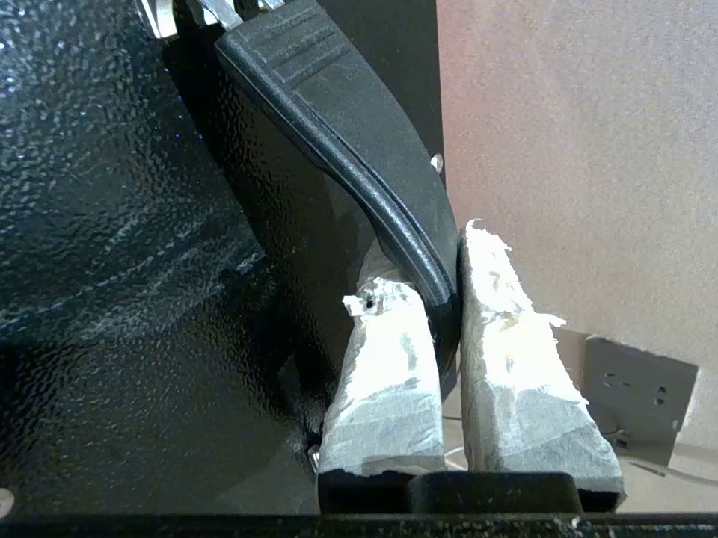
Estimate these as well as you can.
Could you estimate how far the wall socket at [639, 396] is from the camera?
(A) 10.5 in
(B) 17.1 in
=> (B) 17.1 in
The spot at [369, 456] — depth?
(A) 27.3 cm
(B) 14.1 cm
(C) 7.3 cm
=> (C) 7.3 cm
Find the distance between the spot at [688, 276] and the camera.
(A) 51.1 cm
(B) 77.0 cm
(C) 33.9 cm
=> (C) 33.9 cm
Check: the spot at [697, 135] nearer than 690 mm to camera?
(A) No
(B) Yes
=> (B) Yes
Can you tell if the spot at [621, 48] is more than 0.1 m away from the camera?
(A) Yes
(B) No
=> (A) Yes
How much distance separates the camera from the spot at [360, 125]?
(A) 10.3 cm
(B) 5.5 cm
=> (A) 10.3 cm
